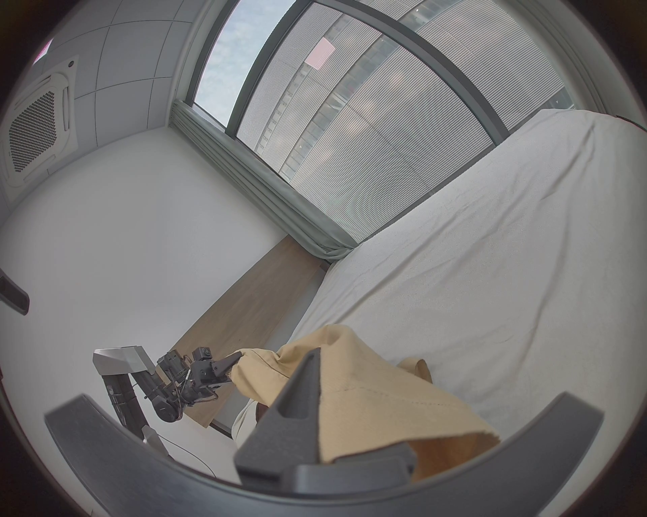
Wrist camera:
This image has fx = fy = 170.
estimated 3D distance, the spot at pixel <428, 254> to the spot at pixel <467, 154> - 892 mm
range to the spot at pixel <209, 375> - 256 mm
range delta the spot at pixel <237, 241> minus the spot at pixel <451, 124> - 490 mm
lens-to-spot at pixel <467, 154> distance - 814 mm
